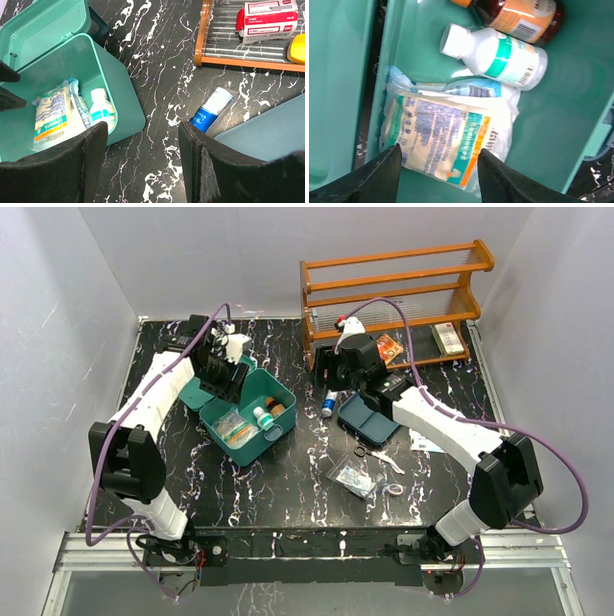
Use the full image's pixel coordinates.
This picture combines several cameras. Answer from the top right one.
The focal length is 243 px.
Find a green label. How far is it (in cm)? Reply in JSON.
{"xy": [500, 58], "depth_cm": 21.8}
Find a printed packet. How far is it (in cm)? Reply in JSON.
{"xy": [445, 138], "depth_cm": 22.5}
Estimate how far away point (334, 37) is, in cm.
14.1
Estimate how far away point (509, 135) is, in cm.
23.4
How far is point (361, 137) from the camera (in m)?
0.28
